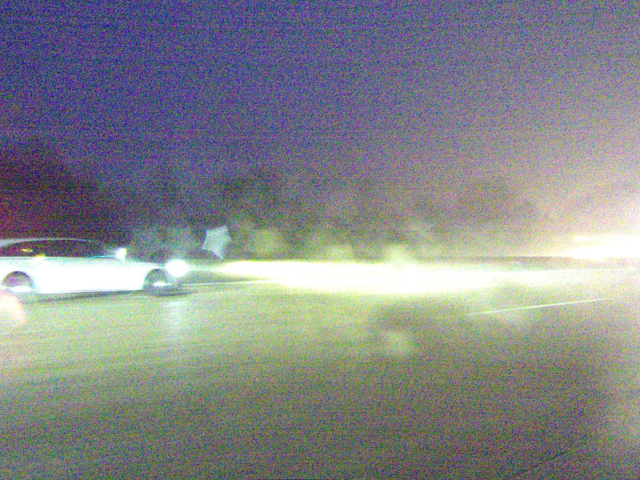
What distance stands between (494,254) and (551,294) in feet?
41.6

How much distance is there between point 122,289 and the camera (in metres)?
10.7

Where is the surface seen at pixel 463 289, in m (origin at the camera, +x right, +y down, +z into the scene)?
(4.51, 1.49, 12.63)

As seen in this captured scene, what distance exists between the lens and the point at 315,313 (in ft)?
26.5

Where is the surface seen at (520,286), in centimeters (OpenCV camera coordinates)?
(678, 152, 1369)

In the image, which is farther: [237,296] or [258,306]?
[237,296]

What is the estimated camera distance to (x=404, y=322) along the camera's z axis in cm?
743

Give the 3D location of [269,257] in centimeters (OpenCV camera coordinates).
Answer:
(-207, 65, 1574)

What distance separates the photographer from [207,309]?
8.17m

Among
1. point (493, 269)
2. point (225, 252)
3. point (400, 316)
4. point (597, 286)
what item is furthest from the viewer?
point (493, 269)

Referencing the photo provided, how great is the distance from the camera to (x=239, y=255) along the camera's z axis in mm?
15067

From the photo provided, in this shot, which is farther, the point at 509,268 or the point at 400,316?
the point at 509,268

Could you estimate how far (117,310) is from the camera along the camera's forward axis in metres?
7.69

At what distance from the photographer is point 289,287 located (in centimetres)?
1201

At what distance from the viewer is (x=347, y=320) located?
769cm

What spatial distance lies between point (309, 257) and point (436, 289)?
6041 mm

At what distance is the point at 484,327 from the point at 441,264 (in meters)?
14.6

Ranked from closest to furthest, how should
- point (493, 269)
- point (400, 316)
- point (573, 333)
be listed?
point (573, 333), point (400, 316), point (493, 269)

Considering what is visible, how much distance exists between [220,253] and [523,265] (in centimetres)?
1868

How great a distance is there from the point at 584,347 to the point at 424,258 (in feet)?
48.3

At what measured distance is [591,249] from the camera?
5789 cm

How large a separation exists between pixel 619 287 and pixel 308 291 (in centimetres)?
1093

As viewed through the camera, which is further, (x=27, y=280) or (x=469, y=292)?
(x=469, y=292)
